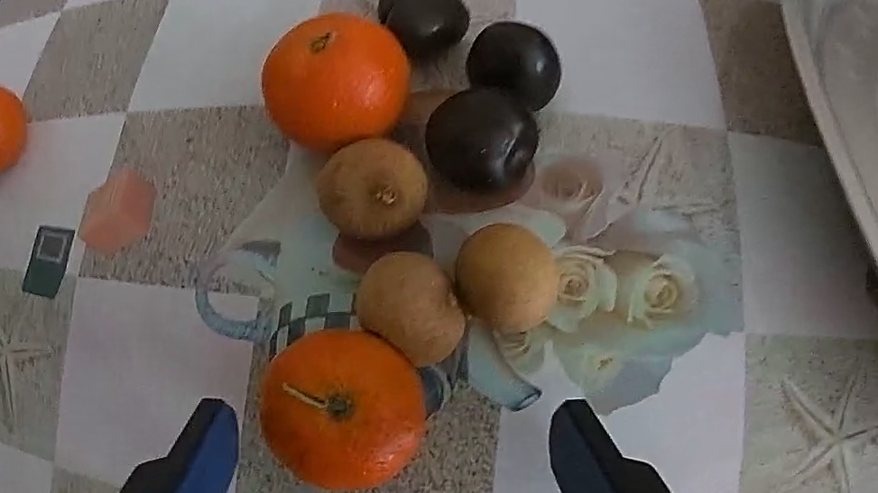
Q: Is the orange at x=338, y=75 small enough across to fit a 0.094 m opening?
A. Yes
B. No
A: A
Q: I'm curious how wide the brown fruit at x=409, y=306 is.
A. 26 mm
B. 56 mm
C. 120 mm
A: A
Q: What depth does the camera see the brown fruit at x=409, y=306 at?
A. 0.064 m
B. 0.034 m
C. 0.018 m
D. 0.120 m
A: D
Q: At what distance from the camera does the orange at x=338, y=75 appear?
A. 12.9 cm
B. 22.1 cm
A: A
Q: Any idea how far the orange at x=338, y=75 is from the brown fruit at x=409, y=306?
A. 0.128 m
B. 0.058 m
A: B
